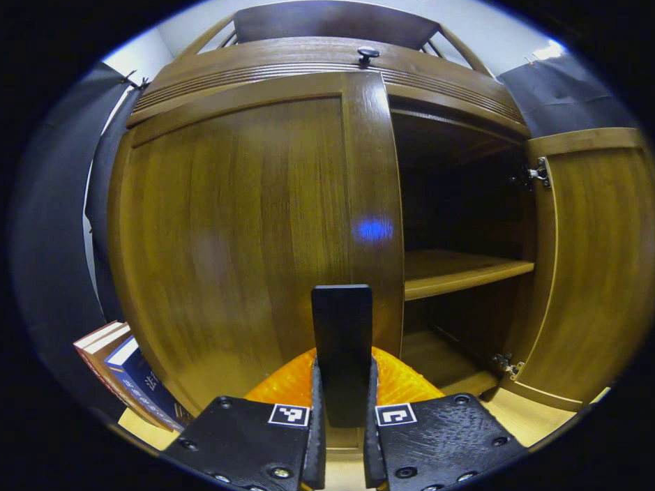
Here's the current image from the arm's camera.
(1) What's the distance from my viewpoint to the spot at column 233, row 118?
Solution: approximately 13.5 centimeters
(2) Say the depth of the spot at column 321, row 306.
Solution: approximately 10.6 centimeters
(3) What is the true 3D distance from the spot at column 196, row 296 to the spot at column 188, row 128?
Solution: approximately 15.5 centimeters
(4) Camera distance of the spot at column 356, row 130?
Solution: approximately 13.1 centimeters
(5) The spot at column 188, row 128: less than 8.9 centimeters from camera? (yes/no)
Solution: no
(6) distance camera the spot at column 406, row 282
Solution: approximately 23.7 centimeters
